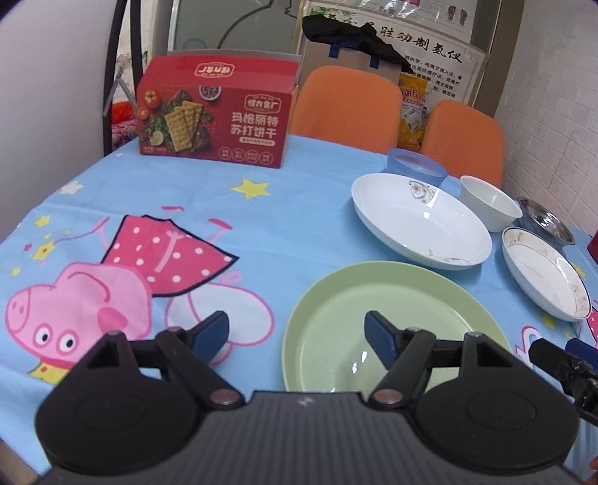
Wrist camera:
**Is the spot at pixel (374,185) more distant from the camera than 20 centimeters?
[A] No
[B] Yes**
B

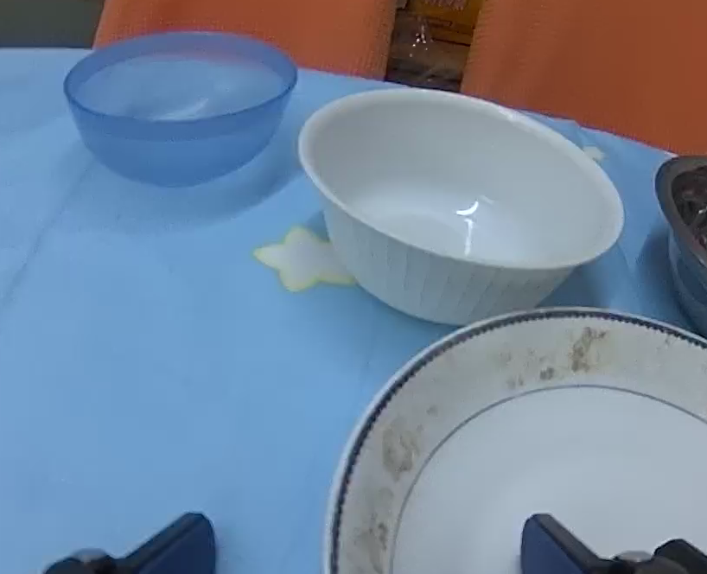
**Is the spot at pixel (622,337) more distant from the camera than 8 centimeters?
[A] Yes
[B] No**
A

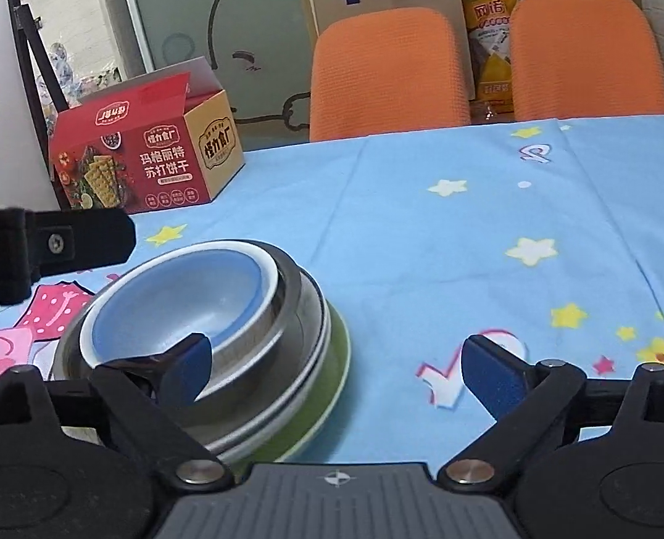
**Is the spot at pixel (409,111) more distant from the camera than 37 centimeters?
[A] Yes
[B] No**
A

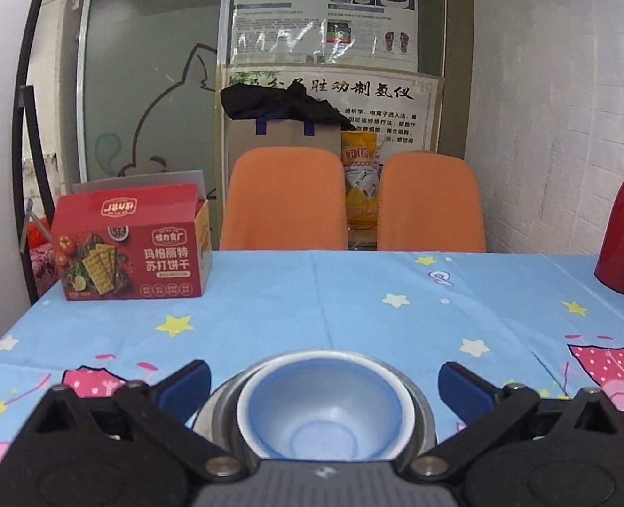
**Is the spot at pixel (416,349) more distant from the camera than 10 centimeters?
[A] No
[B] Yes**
B

